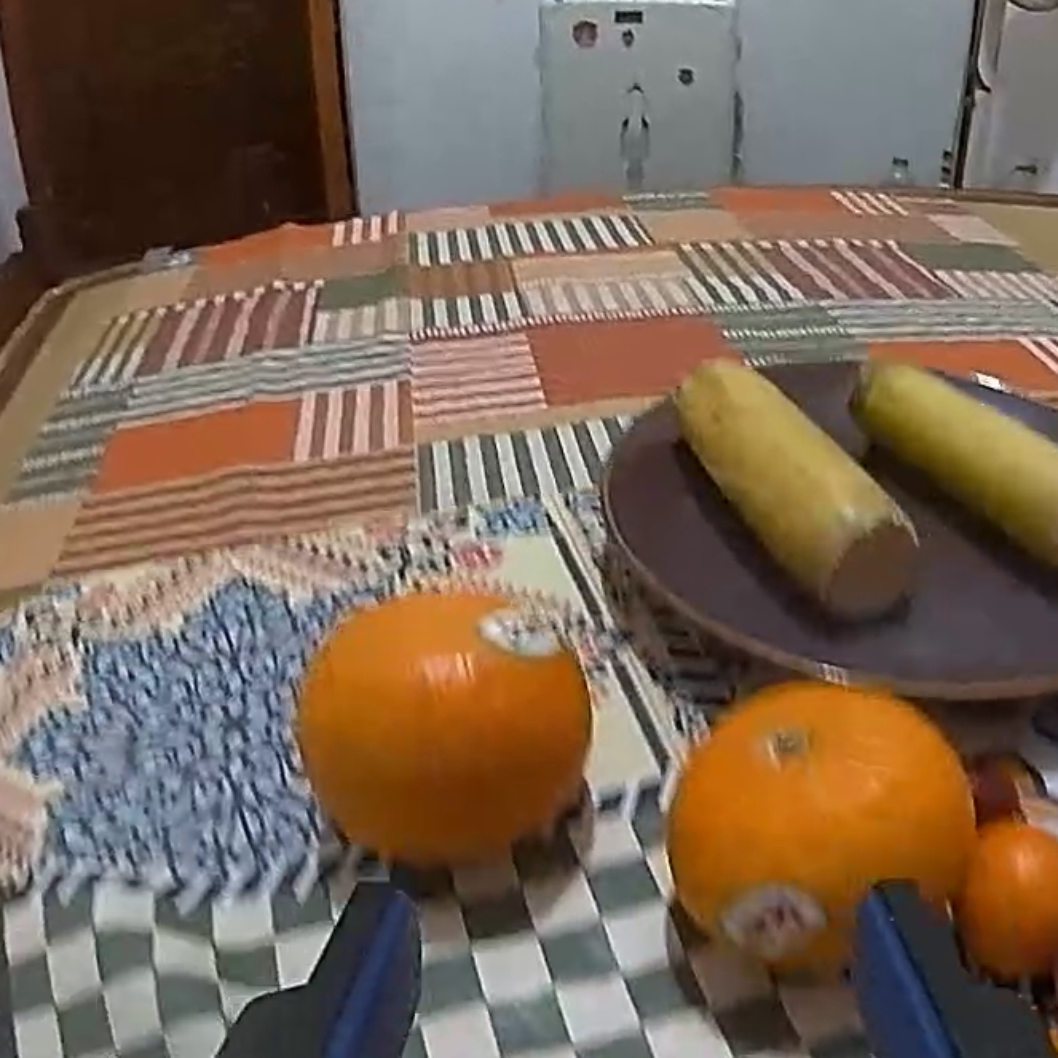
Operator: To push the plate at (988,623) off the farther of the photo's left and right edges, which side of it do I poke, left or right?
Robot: right
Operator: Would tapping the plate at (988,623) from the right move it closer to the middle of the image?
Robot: yes
